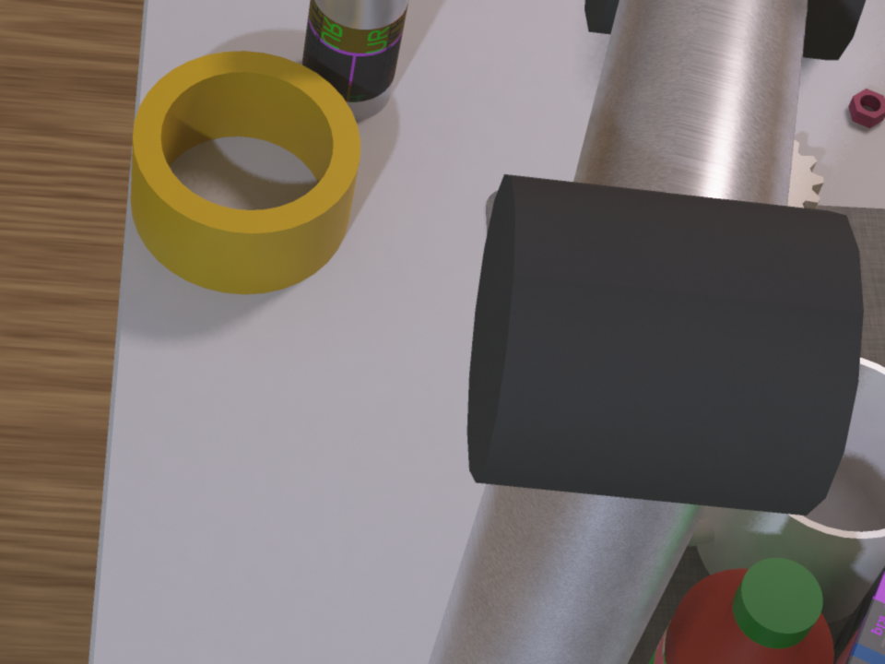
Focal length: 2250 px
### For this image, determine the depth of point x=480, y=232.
Point x=480, y=232 has a depth from the camera of 104.2 cm.

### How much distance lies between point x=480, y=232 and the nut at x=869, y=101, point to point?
The distance from point x=480, y=232 to the nut at x=869, y=101 is 21.7 cm.

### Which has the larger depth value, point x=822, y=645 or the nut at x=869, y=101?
Depth comparison of point x=822, y=645 and the nut at x=869, y=101: the farther is the nut at x=869, y=101.

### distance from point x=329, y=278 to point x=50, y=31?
From point x=329, y=278 to point x=50, y=31 it is 113.1 cm.

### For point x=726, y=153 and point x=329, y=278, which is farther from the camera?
Between point x=726, y=153 and point x=329, y=278, the one lying at greater depth is point x=329, y=278.

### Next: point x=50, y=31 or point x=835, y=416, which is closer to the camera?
Between point x=50, y=31 and point x=835, y=416, the one closer to the camera is point x=835, y=416.

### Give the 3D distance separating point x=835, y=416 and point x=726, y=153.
The Euclidean distance from point x=835, y=416 to point x=726, y=153 measures 7.6 cm.

